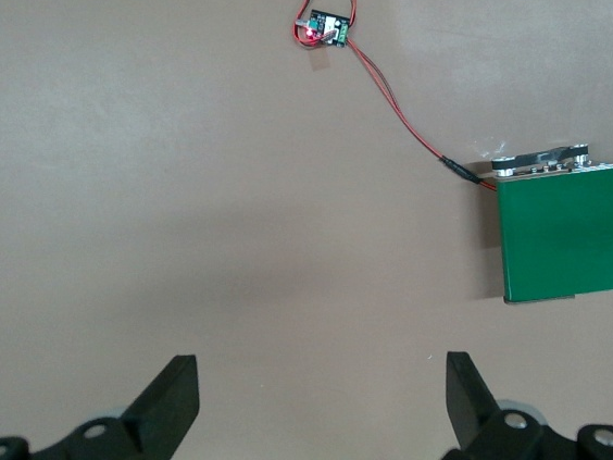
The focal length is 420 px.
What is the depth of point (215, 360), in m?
0.613
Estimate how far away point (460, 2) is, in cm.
51.4
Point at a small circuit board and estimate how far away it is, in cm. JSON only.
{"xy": [322, 22], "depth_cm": 51.2}
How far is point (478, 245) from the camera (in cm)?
57.0
